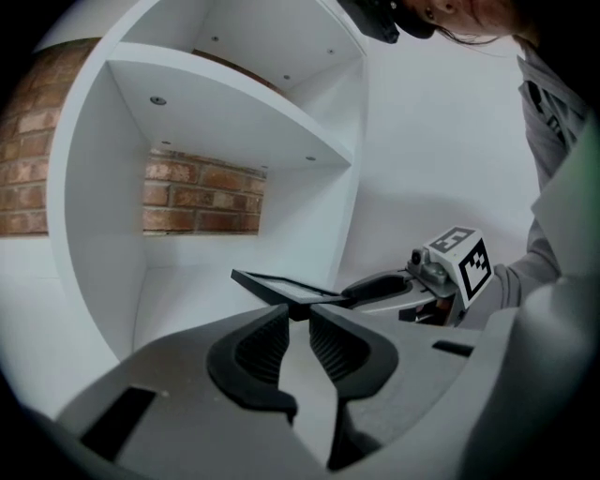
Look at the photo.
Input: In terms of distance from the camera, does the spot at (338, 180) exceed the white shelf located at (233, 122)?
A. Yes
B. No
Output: A.
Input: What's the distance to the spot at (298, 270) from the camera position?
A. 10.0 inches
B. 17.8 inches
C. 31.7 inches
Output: A.
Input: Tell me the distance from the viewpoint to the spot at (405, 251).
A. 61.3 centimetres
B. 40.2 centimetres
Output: B.
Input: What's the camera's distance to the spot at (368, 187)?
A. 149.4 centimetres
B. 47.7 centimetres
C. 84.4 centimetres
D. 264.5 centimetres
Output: B.
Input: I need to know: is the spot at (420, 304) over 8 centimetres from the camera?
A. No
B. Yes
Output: B.
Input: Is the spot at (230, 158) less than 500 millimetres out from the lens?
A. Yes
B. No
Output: A.
